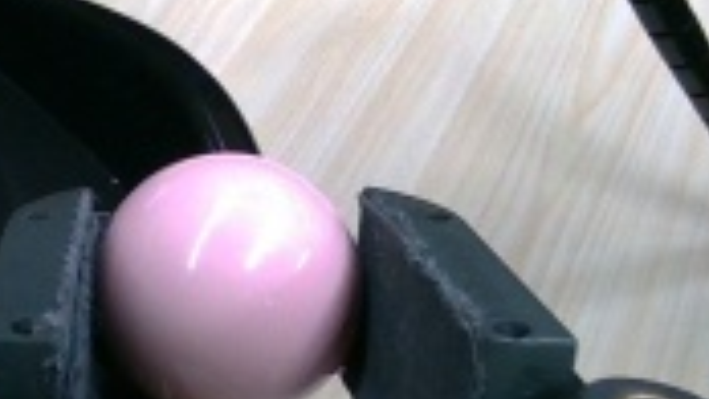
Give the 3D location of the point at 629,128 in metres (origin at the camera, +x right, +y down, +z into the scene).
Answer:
(0.095, -0.025, 0.346)

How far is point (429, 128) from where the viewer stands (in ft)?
1.06

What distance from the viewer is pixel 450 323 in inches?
3.24

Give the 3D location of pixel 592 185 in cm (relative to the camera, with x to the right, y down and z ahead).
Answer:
(7.7, -0.5, 32.3)

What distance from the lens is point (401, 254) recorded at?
0.308 feet

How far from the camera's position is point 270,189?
0.317ft

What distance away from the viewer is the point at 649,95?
14.21 inches

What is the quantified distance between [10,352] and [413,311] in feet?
0.13

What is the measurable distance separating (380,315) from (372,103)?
0.23m

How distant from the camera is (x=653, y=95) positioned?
0.36 metres

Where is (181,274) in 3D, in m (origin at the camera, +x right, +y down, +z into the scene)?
(-0.018, 0.008, 0.090)

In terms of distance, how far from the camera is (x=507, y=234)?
0.984 feet

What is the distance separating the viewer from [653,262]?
30.6 cm

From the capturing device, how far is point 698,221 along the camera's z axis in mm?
322

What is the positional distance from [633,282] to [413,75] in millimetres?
105

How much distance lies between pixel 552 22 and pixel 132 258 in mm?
314

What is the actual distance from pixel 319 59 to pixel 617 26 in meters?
0.13
